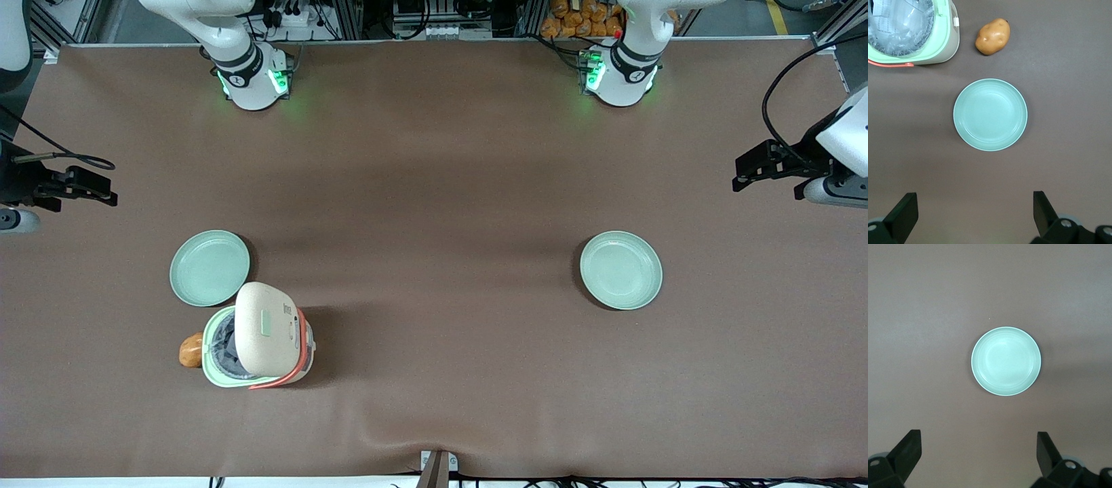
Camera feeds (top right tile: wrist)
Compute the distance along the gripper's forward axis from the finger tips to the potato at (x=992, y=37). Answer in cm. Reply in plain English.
The gripper's remaining advance to be level with the potato at (x=992, y=37) is 32.6 cm.
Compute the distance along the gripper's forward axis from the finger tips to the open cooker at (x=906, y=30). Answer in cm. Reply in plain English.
The gripper's remaining advance to be level with the open cooker at (x=906, y=30) is 21.7 cm.
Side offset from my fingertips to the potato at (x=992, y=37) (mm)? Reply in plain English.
The side offset from the fingertips to the potato at (x=992, y=37) works out to 15 mm right.
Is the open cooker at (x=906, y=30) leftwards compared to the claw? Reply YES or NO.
YES
